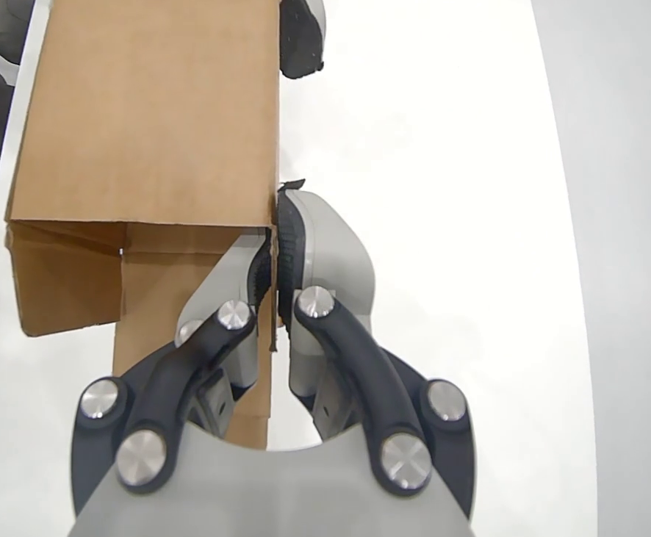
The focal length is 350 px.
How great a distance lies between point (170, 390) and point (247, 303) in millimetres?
26

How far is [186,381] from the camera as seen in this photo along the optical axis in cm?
7.1

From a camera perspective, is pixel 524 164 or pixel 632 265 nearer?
pixel 524 164

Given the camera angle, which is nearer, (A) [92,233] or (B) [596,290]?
(A) [92,233]

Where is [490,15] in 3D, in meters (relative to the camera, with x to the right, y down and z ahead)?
(0.185, -0.278, 0.359)

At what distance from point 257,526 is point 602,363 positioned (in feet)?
4.03

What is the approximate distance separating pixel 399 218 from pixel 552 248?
15.1 cm

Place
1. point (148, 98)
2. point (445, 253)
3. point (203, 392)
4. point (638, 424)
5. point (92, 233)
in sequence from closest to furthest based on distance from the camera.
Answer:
point (203, 392)
point (148, 98)
point (92, 233)
point (445, 253)
point (638, 424)

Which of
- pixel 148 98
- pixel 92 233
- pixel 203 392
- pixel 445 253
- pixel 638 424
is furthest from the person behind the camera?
pixel 638 424

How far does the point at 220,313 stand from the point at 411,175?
30.3 centimetres

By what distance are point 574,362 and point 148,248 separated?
37.6 centimetres

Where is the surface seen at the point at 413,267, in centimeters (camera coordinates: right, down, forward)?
(7.9, -0.2, 34.3)

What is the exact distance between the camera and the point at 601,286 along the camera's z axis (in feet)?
3.34

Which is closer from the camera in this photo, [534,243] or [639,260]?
[534,243]

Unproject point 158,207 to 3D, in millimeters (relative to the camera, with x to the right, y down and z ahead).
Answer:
(-50, -17, 96)

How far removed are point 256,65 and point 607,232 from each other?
123.2 cm

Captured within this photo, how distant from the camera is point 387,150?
347mm

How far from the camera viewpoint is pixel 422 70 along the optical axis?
352 mm

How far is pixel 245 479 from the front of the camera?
0.06m

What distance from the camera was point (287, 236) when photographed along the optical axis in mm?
101

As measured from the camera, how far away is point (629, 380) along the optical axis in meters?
1.01

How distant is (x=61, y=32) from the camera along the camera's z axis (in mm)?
95

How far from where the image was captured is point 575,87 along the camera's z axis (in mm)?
1040
